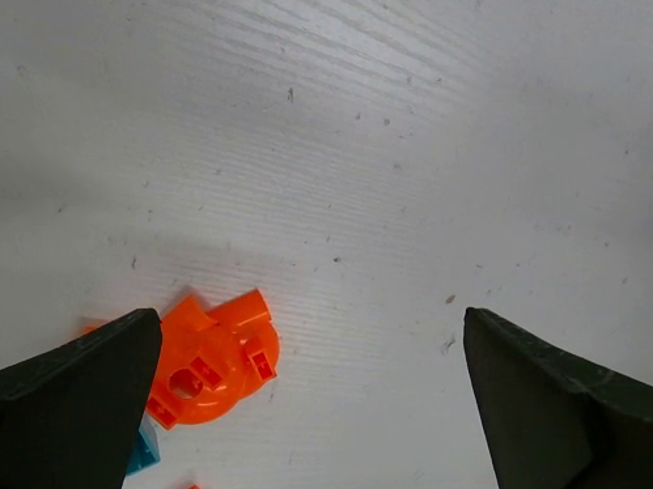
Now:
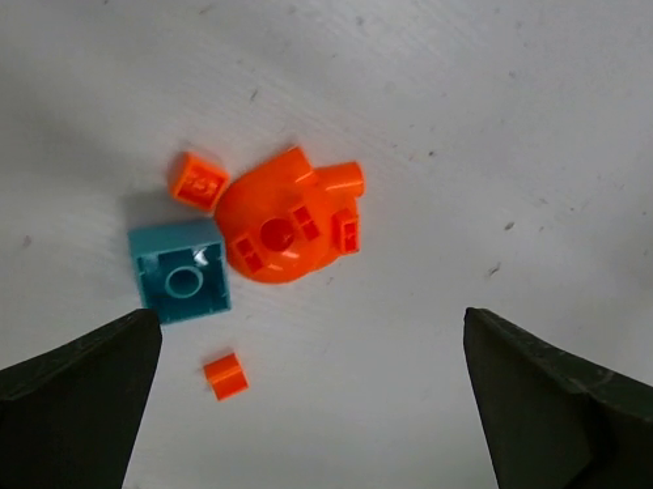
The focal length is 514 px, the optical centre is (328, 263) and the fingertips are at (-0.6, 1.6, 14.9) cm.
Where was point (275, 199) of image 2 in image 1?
[176, 351]
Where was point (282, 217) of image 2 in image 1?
[184, 368]
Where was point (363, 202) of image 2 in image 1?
[276, 323]
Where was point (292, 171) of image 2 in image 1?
[188, 321]
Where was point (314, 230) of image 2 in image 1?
[215, 375]
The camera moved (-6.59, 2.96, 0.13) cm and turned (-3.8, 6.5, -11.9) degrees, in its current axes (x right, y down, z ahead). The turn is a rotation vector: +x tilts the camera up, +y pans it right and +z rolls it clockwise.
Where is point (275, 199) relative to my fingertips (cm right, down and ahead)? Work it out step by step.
In image 1: (176, 351)
Lens distortion: small
With the camera's turn undone = (176, 351) rotated by (3.8, -6.5, 11.9) degrees = (100, 279)
Disparity in x = 100 - 275 = -175 px
Pixels from centre = 100 - 328 = -228 px
Depth = (focal length × move right - pixels from centre × move ahead) / disparity = (514 × (-6.59) - (-228) × 0.13) / (-175) = (-3387.26 - (-29.64)) / (-175) = -3357.62 / (-175) = 19.2 cm
Right of the camera = (x - centre x) × depth / focal length = (275 - 328) × 19.2 / 514 = -2.0 cm
Down from the camera = (y - centre y) × depth / focal length = (199 - 263) × 19.2 / 514 = -2.4 cm
Offset = (right, down, depth) - fingertips = (-2.0, -2.4, 19.2) - (-0.6, 1.6, 14.9) = (-1.4, -4.0, 4.3) cm
Would the fingertips close on that exact spot? no
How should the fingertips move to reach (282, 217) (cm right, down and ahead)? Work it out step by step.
In image 1: (184, 368)
Lens distortion: small
With the camera's turn undone = (184, 368) rotated by (3.8, -6.5, 11.9) degrees = (105, 298)
Disparity in x = 105 - 282 = -177 px
Pixels from centre = 105 - 328 = -223 px
Depth = (focal length × move right - pixels from centre × move ahead) / disparity = (514 × (-6.59) - (-223) × 0.13) / (-177) = (-3387.26 - (-28.99)) / (-177) = -3358.27 / (-177) = 19.0 cm
Right of the camera = (x - centre x) × depth / focal length = (282 - 328) × 19.0 / 514 = -1.7 cm
Down from the camera = (y - centre y) × depth / focal length = (217 - 263) × 19.0 / 514 = -1.7 cm
Offset = (right, down, depth) - fingertips = (-1.7, -1.7, 19.0) - (-0.6, 1.6, 14.9) = (-1.1, -3.3, 4.1) cm
Would the fingertips close on that exact spot? no
